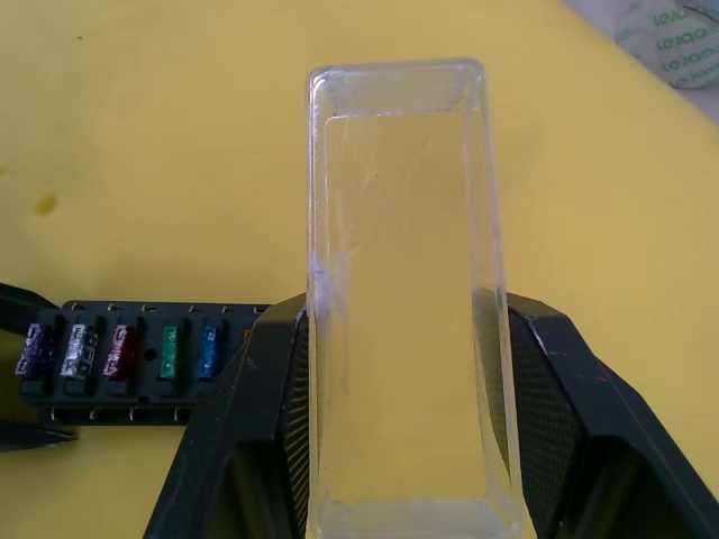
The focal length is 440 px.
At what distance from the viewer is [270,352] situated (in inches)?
2.70

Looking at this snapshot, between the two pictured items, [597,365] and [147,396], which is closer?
[597,365]

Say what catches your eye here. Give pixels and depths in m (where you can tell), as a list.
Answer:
- fuse box (136, 355): 0.167 m
- clear cover (404, 293)

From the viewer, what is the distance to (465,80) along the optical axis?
99 millimetres

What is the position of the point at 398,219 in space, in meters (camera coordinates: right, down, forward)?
(0.009, -0.011, 0.095)

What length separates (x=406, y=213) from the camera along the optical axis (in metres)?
0.095

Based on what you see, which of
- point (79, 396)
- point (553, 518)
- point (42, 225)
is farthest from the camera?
point (42, 225)

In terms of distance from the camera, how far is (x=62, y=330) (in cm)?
17.1

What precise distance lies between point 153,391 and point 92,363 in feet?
0.090

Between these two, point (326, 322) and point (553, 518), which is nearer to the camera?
point (553, 518)

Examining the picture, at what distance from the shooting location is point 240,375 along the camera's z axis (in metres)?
0.065

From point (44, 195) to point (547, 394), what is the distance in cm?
25.1

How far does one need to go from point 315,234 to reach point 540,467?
0.062 meters

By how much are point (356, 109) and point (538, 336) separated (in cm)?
6.5

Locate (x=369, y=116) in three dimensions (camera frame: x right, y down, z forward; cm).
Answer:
(0.2, -3.5, 10.1)

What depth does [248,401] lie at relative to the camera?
0.201 ft

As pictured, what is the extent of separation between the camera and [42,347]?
16.4 centimetres

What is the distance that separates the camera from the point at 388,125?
0.099 metres
